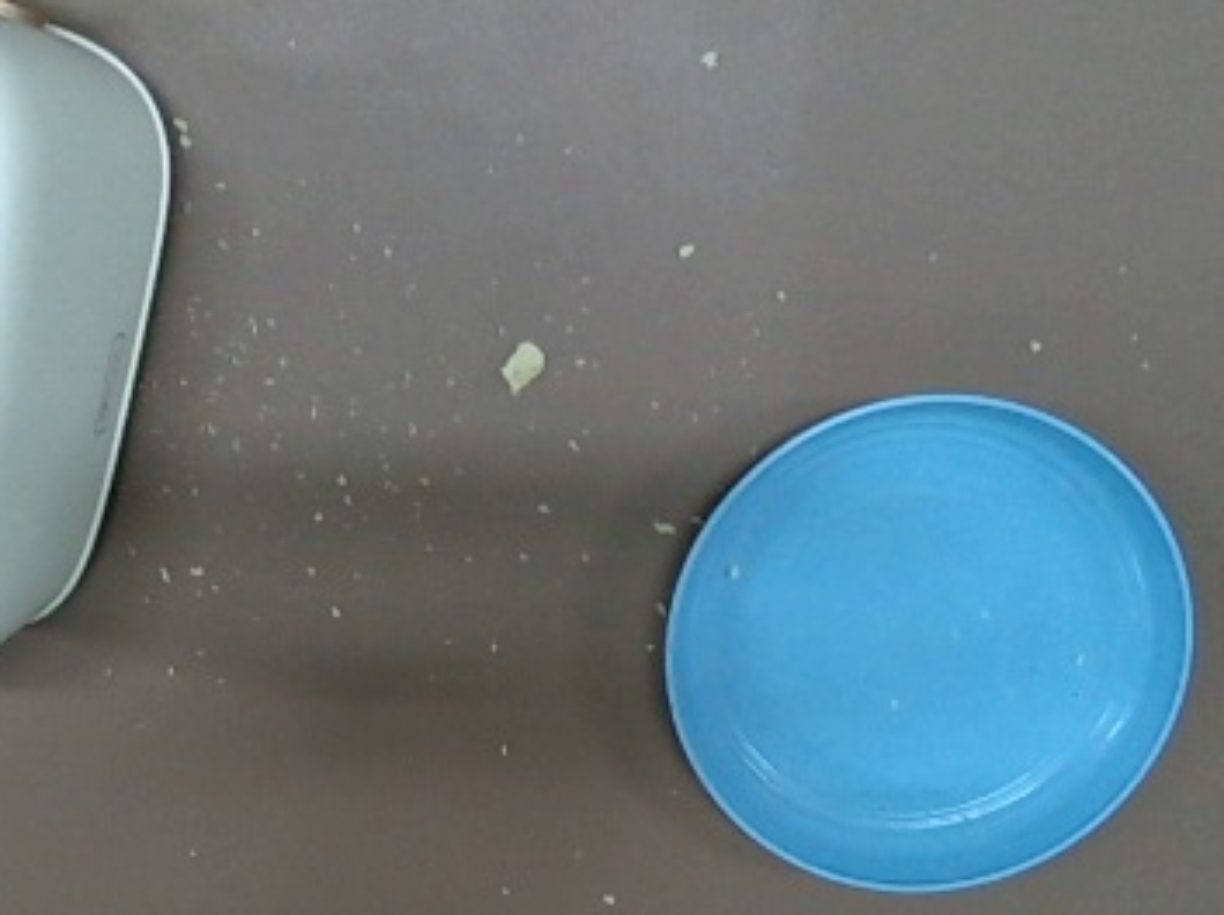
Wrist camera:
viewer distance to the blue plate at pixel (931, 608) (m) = 0.52
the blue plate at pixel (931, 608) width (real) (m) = 0.20
